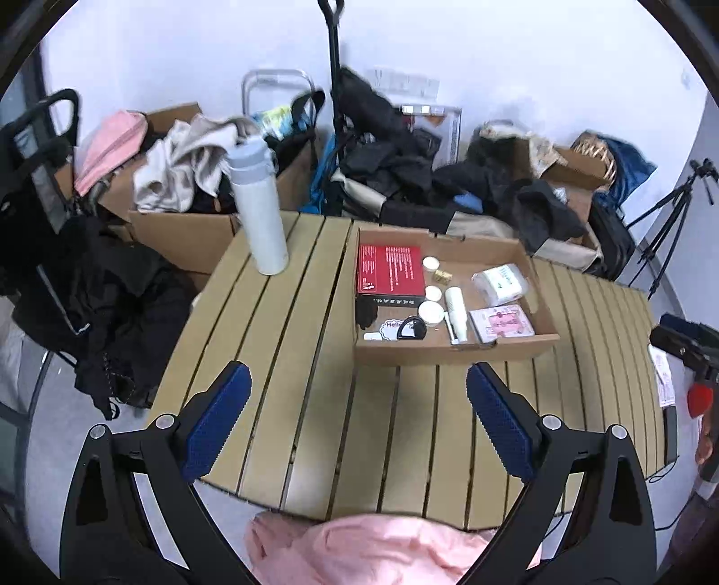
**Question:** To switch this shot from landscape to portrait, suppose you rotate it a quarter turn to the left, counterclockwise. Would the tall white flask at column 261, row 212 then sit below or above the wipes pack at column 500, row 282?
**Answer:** below

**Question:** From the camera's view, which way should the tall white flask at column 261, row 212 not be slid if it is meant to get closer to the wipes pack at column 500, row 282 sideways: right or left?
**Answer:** left

